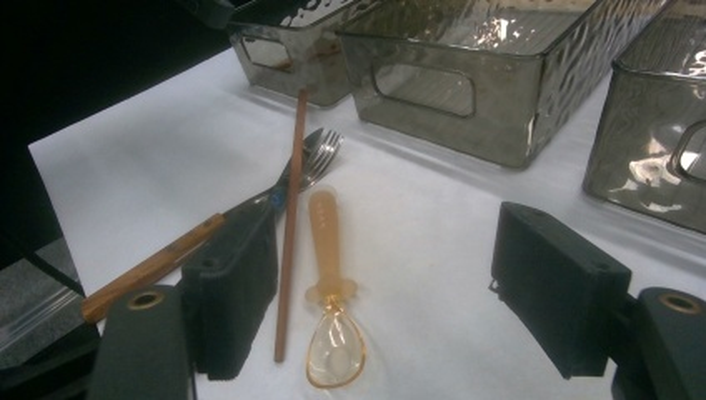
### Which would the camera see as farther away: the spoon at (333, 332) or the spot at (353, 107)?
spot at (353, 107)

### How distant is the spot at (187, 232) from the spoon at (333, 332), in mm?
142

### Range to the spot at (187, 232), in mm?
260

### If I'm looking through this camera, how far away is the spot at (368, 92), in mm?
284

### closest to cam between the spot at (615, 125) and the spot at (230, 265)?
spot at (230, 265)

### What's the depth to the spot at (571, 214), in mm?
199

### 100 mm: is the spot at (683, 244) farther than that from the camera?
yes

